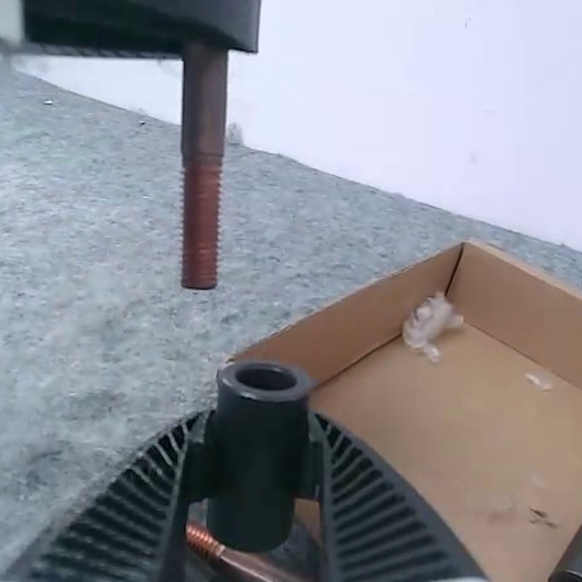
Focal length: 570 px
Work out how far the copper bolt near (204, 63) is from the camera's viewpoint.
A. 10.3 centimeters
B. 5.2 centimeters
A.

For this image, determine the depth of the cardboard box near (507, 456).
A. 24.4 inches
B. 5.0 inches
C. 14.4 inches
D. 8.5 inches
D.

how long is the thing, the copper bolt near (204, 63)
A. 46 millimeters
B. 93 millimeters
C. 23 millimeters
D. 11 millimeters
A.

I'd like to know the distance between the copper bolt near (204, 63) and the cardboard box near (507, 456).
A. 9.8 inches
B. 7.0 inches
B.

